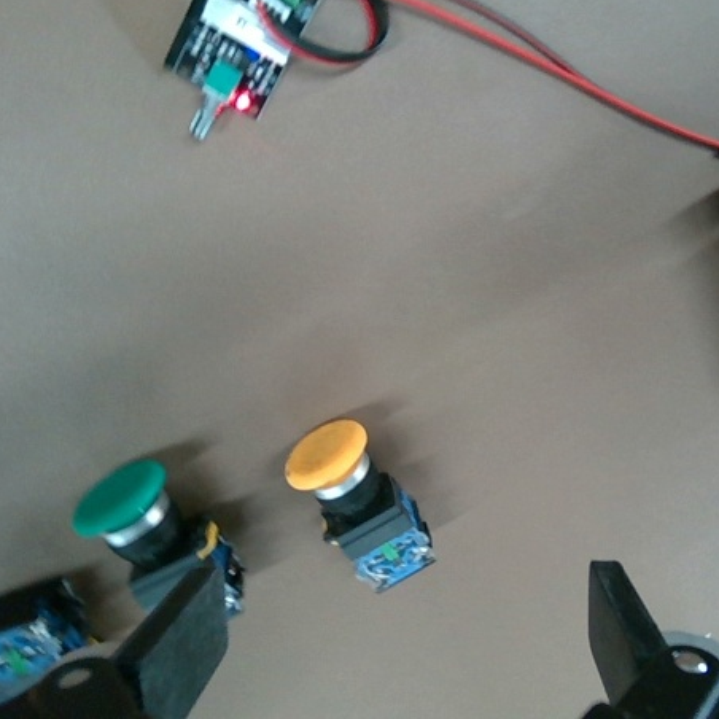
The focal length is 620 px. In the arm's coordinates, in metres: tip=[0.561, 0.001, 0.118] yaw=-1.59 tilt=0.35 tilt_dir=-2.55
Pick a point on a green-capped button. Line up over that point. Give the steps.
Green-capped button: pixel (132, 506)
Going straight down, the gripper lands at: (369, 383)
Gap right in the picture ≈ -0.099 m
Gap up in the picture ≈ -0.030 m
Picture right, in the arm's axes = (cos(yaw), sin(yaw)) = (cos(-1.59), sin(-1.59)) = (-0.019, -1.000)
Picture up, in the arm's axes = (-sin(yaw), cos(yaw)) = (1.000, -0.019)
Move = gap right · picture right + gap up · picture up = -0.099 · (-0.019, -1.000) + (-0.030) · (1.000, -0.019) = (-0.028, 0.100) m
Target = tip + move = (0.561, 0.001) + (-0.028, 0.100) = (0.533, 0.101) m
Distance to move = √((-0.028)² + 0.100²) = 0.104 m
Already lined up (within 0.02 m)? 0.104 ≥ 0.02, so no
